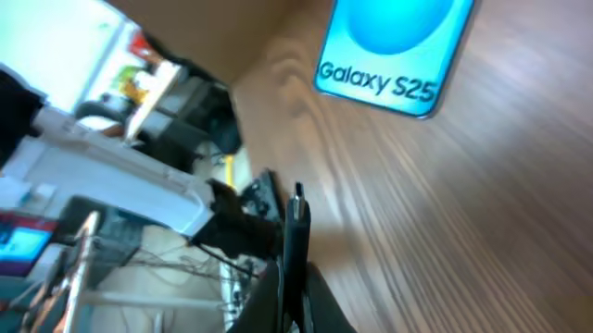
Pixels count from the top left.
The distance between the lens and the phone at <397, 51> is 14.3 centimeters.
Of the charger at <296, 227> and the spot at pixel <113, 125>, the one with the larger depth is the spot at pixel <113, 125>.
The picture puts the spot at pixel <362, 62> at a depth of 15.3 centimeters.
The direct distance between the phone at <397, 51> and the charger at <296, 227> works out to 10.5 centimeters.
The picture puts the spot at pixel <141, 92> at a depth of 234.2 centimeters.
